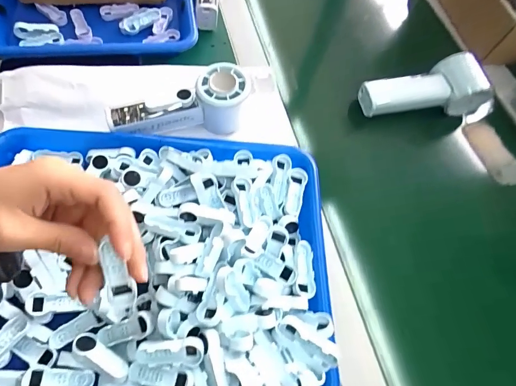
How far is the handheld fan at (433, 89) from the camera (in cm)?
44.9
